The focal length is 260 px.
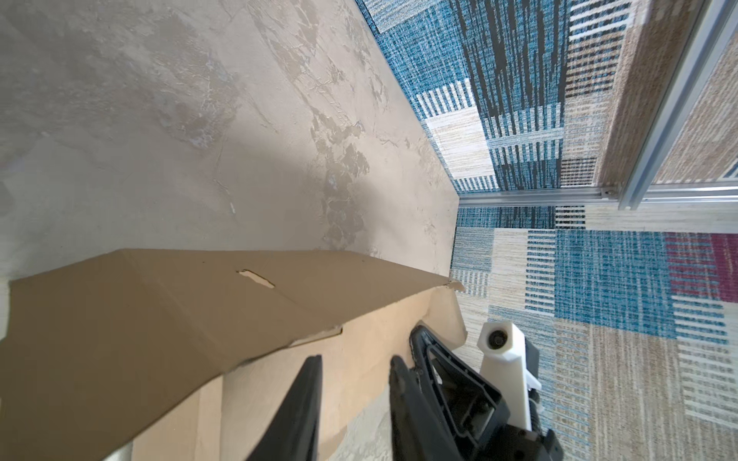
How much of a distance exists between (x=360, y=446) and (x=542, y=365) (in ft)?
1.557

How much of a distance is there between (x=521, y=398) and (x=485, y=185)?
65.2 cm

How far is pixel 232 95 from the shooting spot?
0.754 feet

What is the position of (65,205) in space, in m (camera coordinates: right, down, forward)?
(-0.171, -0.010, 0.151)

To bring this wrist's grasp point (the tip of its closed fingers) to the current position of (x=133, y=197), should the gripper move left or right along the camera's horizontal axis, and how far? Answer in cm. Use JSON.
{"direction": "left", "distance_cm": 15.2}

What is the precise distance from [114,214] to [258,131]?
0.425ft

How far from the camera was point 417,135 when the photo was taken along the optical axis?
53.9 centimetres

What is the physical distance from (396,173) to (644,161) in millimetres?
445

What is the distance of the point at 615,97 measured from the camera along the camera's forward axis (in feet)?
1.421

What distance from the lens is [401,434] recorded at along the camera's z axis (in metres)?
0.072

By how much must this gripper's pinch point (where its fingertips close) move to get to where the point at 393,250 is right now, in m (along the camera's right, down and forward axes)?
(0.065, -0.006, 0.370)

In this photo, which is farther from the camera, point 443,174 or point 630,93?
point 443,174

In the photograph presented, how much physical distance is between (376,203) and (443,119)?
293 millimetres

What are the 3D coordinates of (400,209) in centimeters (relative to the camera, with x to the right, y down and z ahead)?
(8.2, -2.6, 48.4)

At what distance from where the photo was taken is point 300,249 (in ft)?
0.958

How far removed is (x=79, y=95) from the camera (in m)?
0.155

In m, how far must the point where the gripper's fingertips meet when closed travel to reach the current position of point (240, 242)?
0.180

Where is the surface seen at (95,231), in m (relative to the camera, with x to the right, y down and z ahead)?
(-0.163, 0.004, 0.161)

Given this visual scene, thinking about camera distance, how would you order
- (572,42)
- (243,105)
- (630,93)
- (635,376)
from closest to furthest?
(243,105), (572,42), (630,93), (635,376)

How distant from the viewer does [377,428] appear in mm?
430

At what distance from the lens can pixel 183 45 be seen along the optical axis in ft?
0.652

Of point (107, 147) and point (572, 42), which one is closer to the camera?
point (107, 147)

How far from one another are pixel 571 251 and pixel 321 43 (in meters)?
0.720

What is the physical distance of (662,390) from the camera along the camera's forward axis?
489mm

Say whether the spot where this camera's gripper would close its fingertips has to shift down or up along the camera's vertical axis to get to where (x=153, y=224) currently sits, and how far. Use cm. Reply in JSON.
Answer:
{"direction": "up", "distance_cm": 5.0}

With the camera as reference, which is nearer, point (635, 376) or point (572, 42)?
point (572, 42)

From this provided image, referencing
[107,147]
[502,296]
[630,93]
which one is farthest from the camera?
[502,296]
